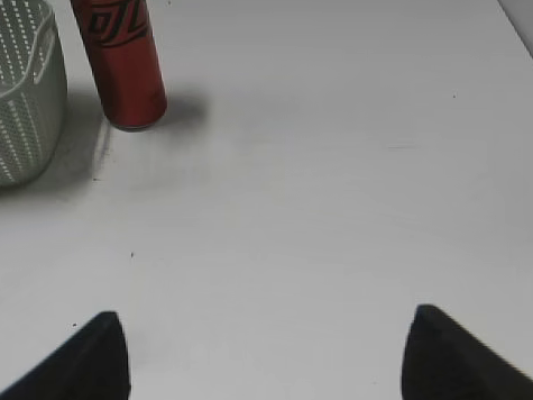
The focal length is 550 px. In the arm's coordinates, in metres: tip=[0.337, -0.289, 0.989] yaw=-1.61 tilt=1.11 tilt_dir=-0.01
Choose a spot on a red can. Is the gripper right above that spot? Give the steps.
Red can: pixel (120, 56)
Going straight down, the gripper lands: below the picture
Gap right in the picture ≈ -0.128 m
Gap up in the picture ≈ 0.361 m
Picture right, in the arm's axes = (cos(yaw), sin(yaw)) = (cos(-1.61), sin(-1.61)) = (-0.039, -0.999)
Picture up, in the arm's axes = (-sin(yaw), cos(yaw)) = (0.999, -0.039)
Move = gap right · picture right + gap up · picture up = -0.128 · (-0.039, -0.999) + 0.361 · (0.999, -0.039) = (0.366, 0.114) m
Target = tip + move = (0.337, -0.289) + (0.366, 0.114) = (0.703, -0.175) m
Length of the move = √(0.366² + 0.114²) = 0.383 m
Lined up (within 0.02 m)? 0.383 ≥ 0.02, so no
